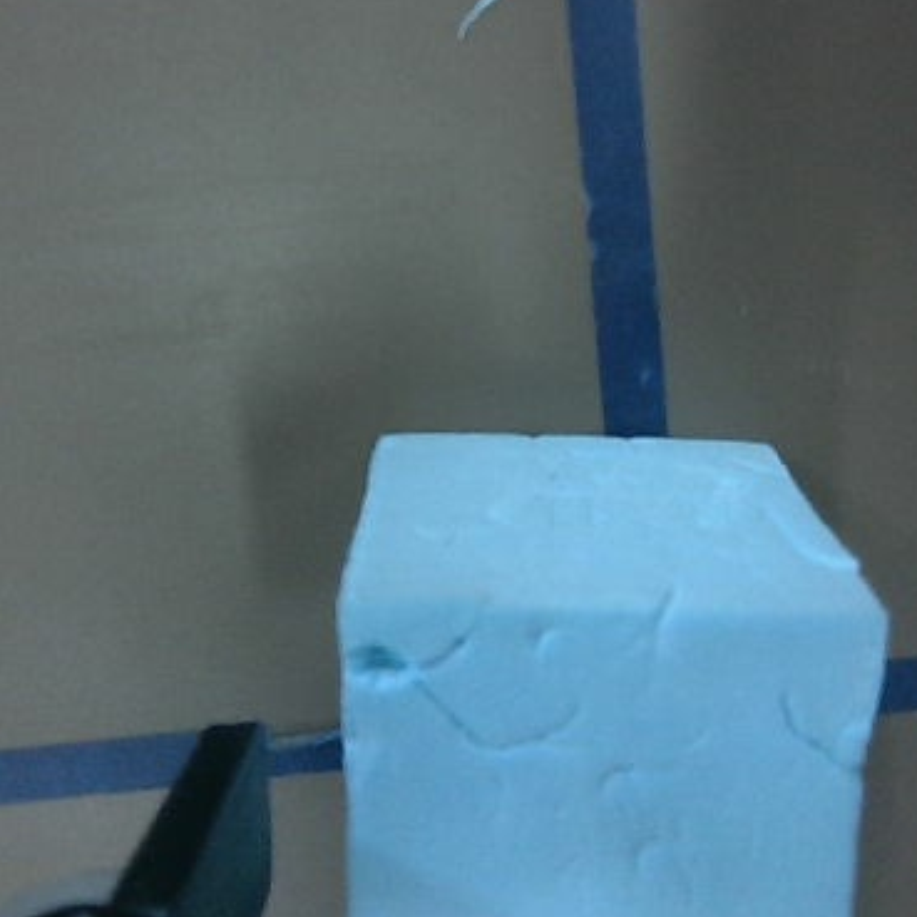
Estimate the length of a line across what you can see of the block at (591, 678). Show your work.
Actual size: about 5.8 cm
Endpoints: (341, 678), (883, 678)
Apparent size = 883 - 341 = 542 px
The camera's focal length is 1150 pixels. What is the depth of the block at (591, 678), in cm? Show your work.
Distance = focal length * actual size / apparent size = 1150 * 5.8 / 542 = 12.3 cm
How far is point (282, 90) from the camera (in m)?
0.17
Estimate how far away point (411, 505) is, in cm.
14.8
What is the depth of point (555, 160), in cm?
17.1
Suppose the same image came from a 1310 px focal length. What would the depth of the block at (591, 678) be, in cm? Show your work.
Distance = focal length * actual size / apparent size = 1310 * 5.8 / 542 = 14.0 cm
